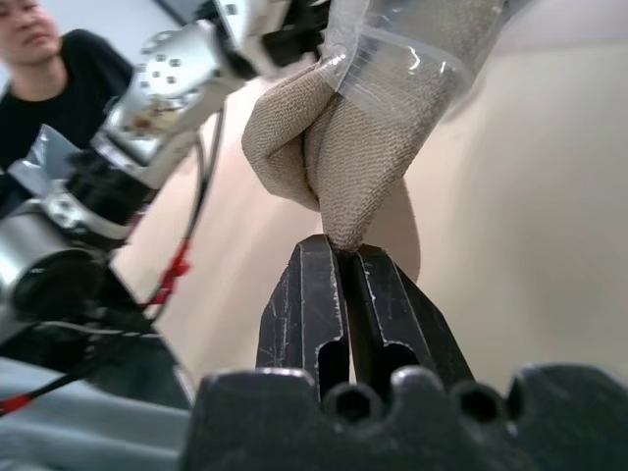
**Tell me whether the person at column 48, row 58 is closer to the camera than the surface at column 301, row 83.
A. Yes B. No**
B

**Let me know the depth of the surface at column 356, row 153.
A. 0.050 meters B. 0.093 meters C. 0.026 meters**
B

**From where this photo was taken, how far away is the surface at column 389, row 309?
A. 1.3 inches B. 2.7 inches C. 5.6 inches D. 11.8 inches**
B

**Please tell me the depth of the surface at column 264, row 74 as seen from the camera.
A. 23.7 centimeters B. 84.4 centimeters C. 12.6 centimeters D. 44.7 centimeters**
A

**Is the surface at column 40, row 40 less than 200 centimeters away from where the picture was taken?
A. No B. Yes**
B

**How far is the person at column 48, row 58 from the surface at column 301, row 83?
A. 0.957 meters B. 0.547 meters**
A

